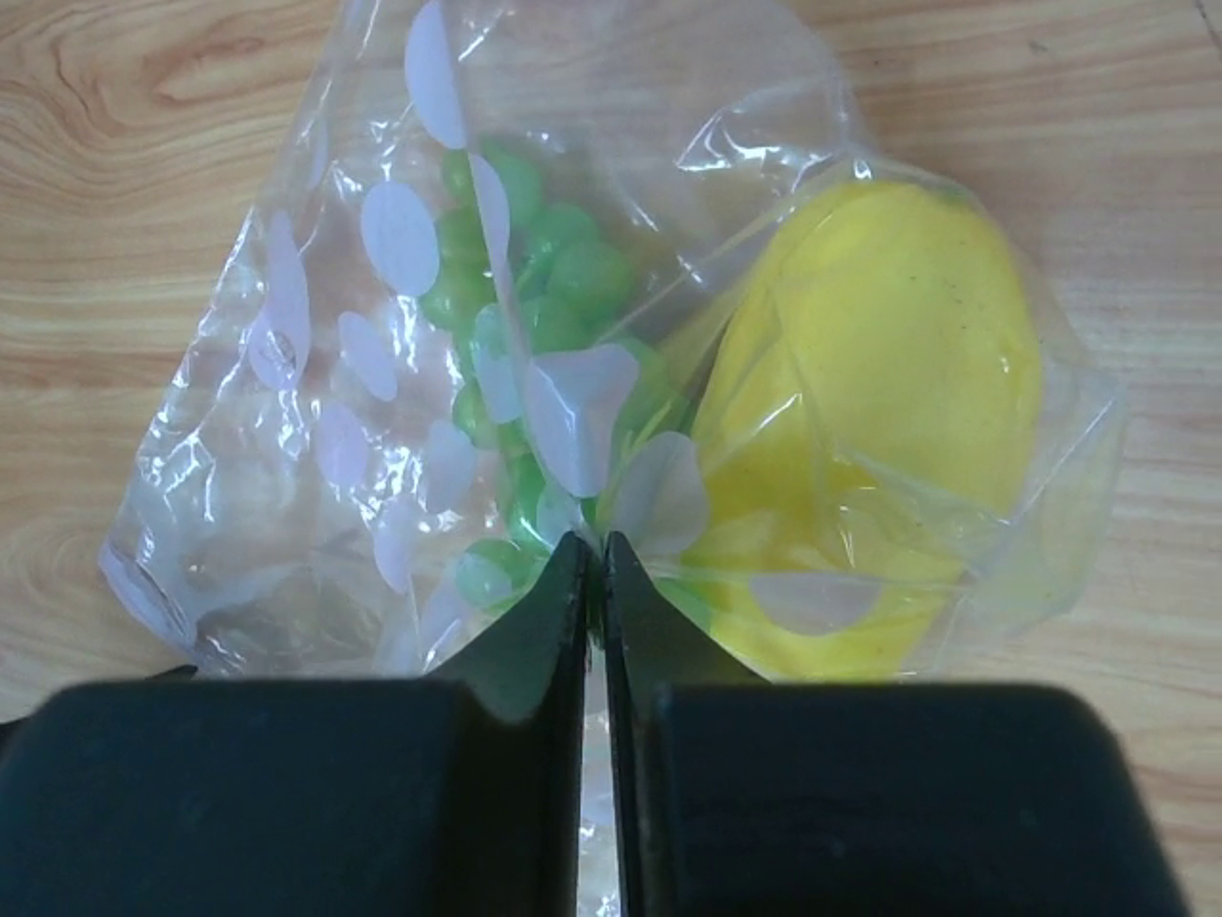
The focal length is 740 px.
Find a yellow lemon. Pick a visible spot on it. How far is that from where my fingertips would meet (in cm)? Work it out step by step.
Where the fingertips would meet: pixel (597, 556), depth: about 14.9 cm
Yellow lemon: pixel (863, 430), depth: about 14.2 cm
Forward = object depth - fingertip depth = 14.2 - 14.9 = -0.7 cm
Right of the fingertips: about 5.1 cm
Down from the fingertips: about -2.5 cm
Distance = sqrt(forward^2 + right^2 + down^2) = sqrt((-0.7)^2 + 5.1^2 + (-2.5)^2) = 5.7 cm
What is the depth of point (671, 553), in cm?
15.4
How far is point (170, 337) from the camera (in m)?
0.264
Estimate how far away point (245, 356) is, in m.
0.255
